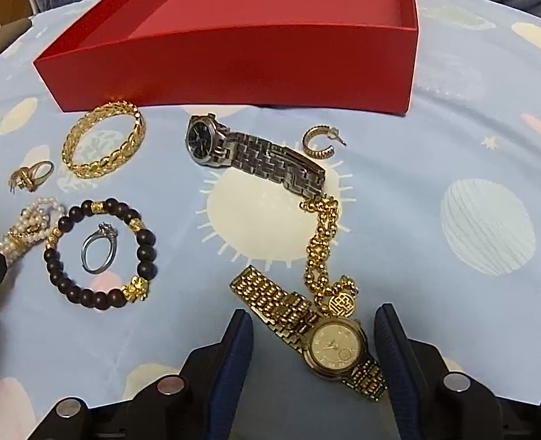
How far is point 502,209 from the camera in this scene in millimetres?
134

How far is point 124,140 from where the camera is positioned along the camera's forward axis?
19.5cm

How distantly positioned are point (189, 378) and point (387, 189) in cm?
11.1

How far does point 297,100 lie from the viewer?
0.589ft

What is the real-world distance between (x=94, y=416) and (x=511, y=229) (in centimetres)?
16.4

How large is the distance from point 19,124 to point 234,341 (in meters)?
0.270

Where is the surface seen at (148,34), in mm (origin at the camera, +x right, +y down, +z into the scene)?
(-112, -162, 273)

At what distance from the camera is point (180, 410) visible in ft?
0.237

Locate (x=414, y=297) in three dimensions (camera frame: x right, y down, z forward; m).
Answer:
(0.053, 0.029, 0.122)

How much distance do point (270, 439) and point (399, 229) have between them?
9.4 centimetres

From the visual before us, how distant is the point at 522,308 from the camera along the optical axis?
0.110m

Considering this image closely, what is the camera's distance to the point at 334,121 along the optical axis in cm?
17.5

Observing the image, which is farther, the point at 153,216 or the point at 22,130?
the point at 22,130

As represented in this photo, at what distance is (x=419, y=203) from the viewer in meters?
0.143

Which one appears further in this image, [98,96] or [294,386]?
[98,96]

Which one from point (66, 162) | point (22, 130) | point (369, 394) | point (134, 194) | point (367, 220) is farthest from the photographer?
point (22, 130)

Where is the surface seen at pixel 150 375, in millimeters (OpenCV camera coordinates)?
(-47, 58, 121)

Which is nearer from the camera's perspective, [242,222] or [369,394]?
[369,394]

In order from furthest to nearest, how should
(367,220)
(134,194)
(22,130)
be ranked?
(22,130)
(134,194)
(367,220)

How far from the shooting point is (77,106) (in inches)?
8.72

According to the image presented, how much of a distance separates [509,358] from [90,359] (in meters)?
0.163

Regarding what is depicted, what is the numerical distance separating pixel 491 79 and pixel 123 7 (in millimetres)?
300

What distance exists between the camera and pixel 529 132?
6.09 inches
